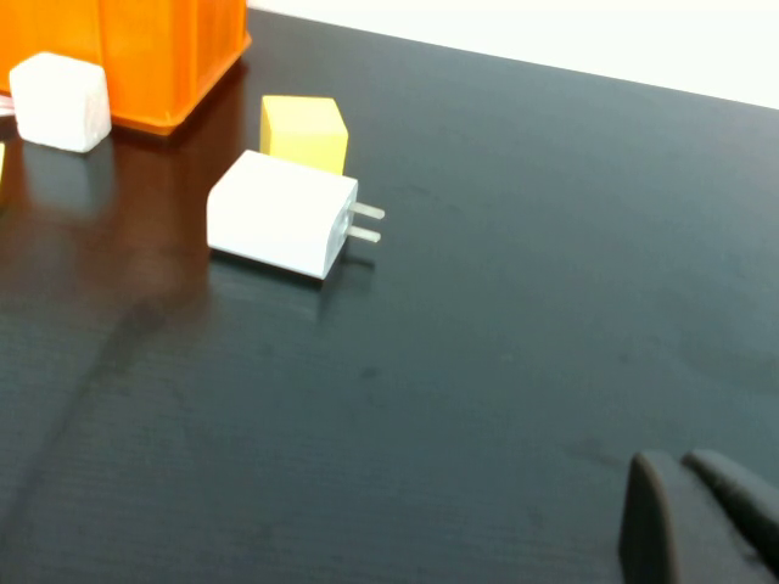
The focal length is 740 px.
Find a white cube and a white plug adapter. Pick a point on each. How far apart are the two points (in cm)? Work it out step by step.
White cube: pixel (61, 91), depth ~ 34.7 cm
White plug adapter: pixel (282, 213), depth ~ 31.2 cm
Difference across the image ~ 12.4 cm
Depth difference = 34.7 - 31.2 = 3.5 cm
Distance = sqrt(difference across the image**2 + depth difference**2) = sqrt(12.4**2 + 3.5**2) = 12.9 cm
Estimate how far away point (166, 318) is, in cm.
29.0
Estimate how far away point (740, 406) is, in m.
0.313
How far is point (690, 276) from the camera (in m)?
0.382
